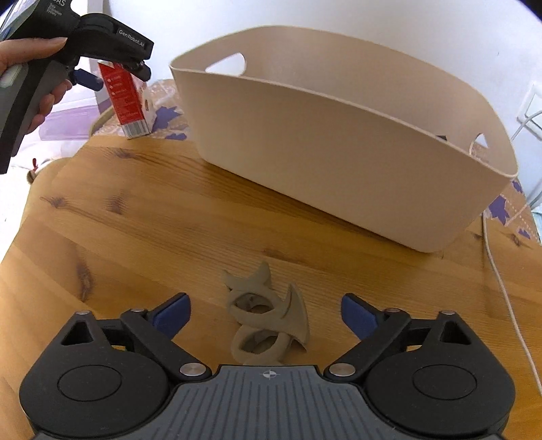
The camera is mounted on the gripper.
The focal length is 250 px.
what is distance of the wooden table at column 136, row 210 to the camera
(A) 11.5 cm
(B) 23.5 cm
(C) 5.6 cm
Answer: B
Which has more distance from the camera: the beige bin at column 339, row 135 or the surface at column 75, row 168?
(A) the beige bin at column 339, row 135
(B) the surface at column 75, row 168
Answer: B
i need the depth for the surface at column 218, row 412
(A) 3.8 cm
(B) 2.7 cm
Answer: A
